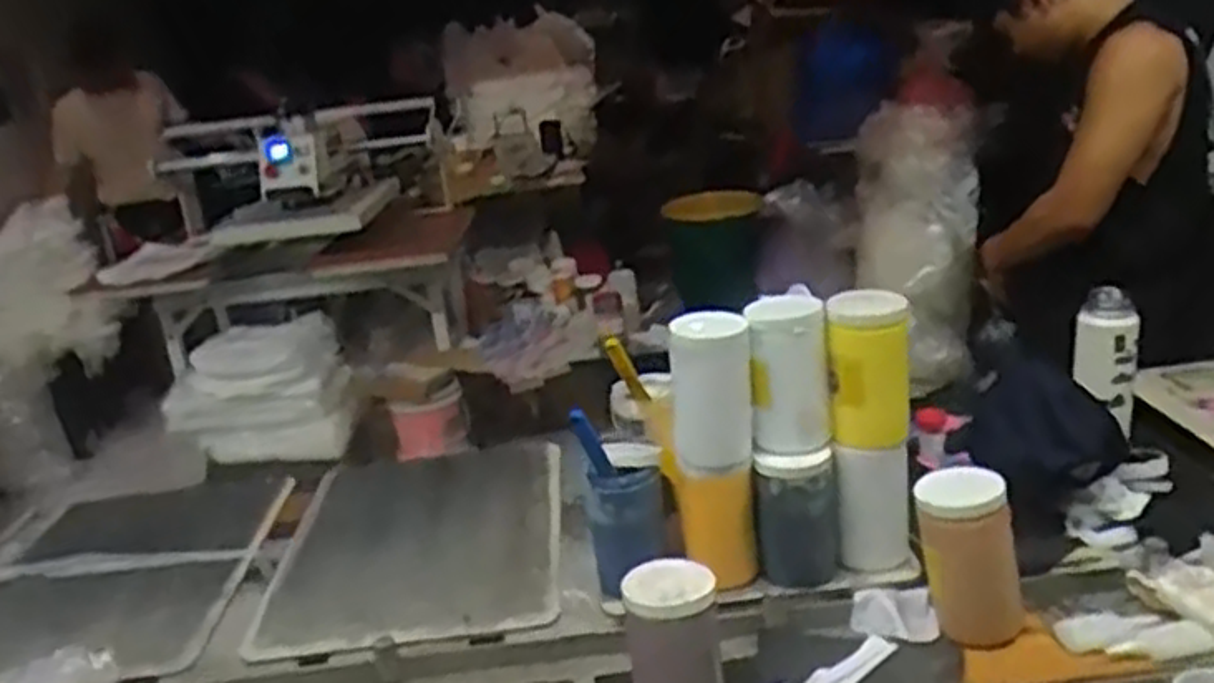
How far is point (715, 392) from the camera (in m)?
1.17
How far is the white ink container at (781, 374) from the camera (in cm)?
126.0
